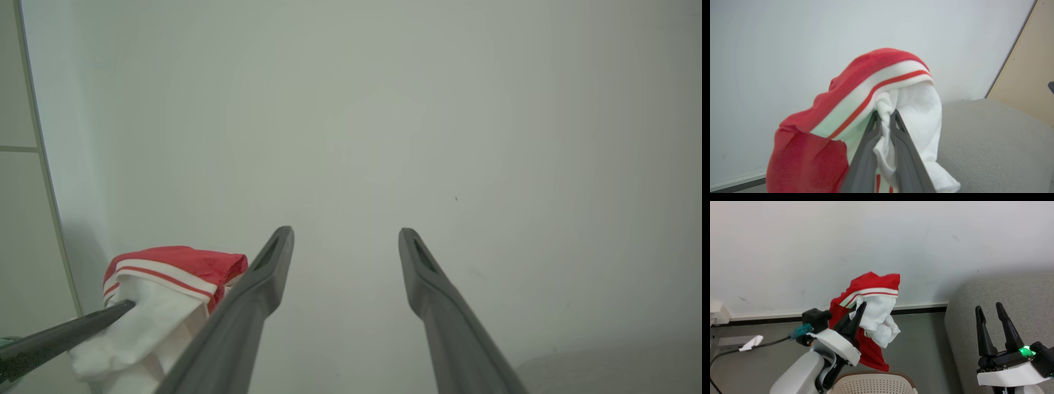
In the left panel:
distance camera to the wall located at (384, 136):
56.6 centimeters
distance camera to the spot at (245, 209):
69.0 centimeters
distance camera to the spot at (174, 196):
75.0 centimeters
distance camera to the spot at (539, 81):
47.1 centimeters
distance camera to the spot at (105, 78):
75.1 centimeters
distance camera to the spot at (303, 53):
58.4 centimeters
